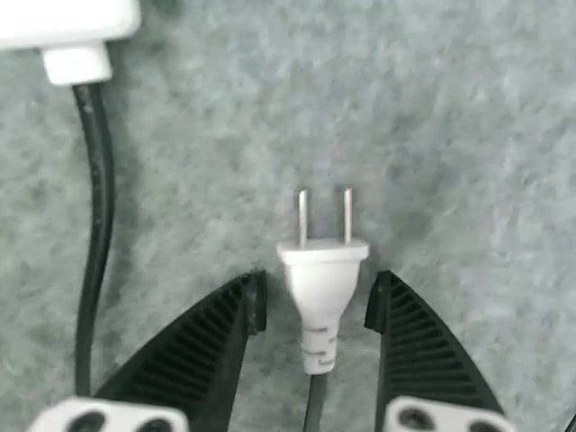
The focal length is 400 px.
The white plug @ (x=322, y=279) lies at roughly 4.5 in from the camera.
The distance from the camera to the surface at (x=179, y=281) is 4.5 in.
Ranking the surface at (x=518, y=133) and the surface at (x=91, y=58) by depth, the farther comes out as the surface at (x=518, y=133).
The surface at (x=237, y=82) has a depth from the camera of 3.9 in.
